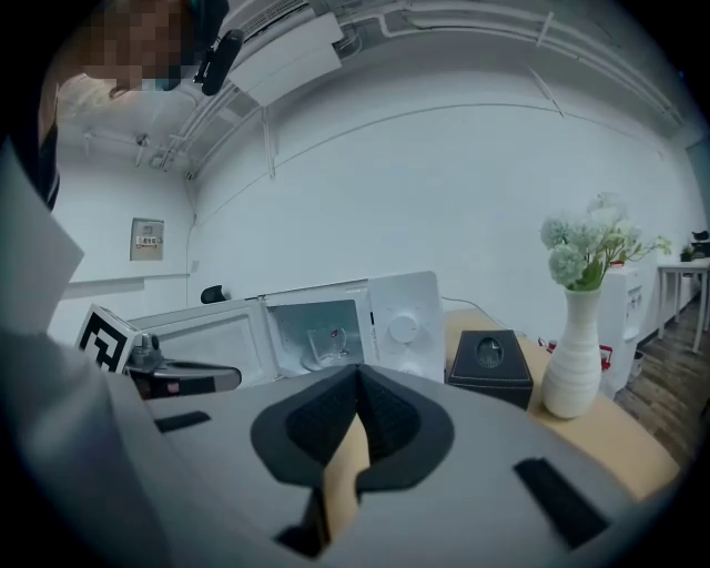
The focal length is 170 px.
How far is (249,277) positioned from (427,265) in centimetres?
154.9

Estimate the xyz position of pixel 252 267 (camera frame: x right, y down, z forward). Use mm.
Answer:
(-1000, -149, 1424)

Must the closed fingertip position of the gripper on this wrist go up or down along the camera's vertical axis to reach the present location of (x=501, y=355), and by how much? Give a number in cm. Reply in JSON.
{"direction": "down", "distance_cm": 6.9}

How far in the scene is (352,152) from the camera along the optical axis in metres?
1.052

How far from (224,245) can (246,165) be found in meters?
0.938

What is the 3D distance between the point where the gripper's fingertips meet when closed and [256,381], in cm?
41.8

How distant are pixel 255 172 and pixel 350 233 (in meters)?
1.323

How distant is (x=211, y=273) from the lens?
173.3cm

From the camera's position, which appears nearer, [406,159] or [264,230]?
[406,159]

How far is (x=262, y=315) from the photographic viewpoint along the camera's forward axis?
418 mm

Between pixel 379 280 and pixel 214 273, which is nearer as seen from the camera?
pixel 379 280

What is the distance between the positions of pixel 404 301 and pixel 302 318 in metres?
0.440

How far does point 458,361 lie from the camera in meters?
0.246

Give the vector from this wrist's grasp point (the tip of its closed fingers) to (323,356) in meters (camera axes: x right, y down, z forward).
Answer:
(-0.097, 0.166, 0.365)

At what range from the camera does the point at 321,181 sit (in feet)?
3.753

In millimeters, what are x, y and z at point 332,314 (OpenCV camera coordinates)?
(-98, 116, 619)

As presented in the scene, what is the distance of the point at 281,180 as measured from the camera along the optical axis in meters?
1.273

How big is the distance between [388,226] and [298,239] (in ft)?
2.246

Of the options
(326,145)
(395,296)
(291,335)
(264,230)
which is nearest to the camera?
(395,296)

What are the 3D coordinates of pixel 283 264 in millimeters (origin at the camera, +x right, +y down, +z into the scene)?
(-608, -155, 1288)

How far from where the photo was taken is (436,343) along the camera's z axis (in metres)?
0.205

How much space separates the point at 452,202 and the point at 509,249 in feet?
1.453

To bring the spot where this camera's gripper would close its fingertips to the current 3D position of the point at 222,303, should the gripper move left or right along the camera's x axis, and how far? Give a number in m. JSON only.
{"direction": "left", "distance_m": 0.307}

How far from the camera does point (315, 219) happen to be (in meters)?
1.171

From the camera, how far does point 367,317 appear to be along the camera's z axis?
0.286 meters

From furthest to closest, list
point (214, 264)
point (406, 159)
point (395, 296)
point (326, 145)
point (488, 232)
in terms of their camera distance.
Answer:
1. point (214, 264)
2. point (326, 145)
3. point (406, 159)
4. point (488, 232)
5. point (395, 296)

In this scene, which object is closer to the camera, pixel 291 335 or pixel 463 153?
pixel 291 335
